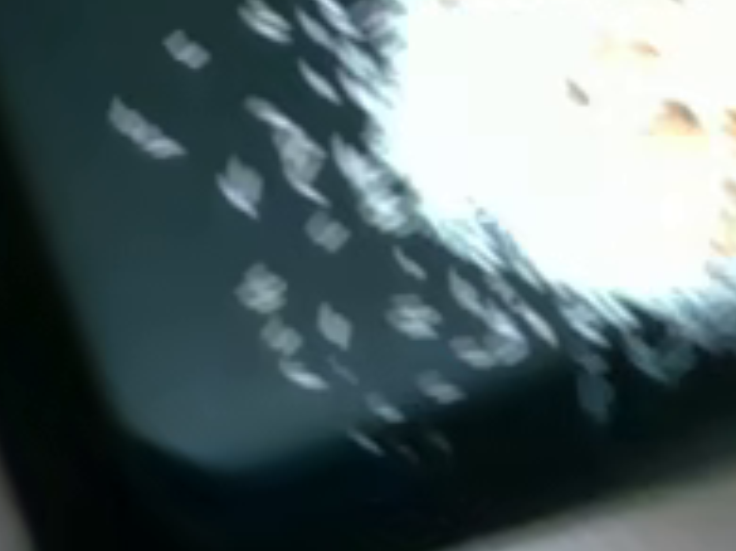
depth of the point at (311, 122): 27 centimeters
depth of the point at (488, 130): 26 centimeters
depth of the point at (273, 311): 27 centimeters
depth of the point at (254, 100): 27 centimeters
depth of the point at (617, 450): 26 centimeters
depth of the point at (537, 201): 26 centimeters
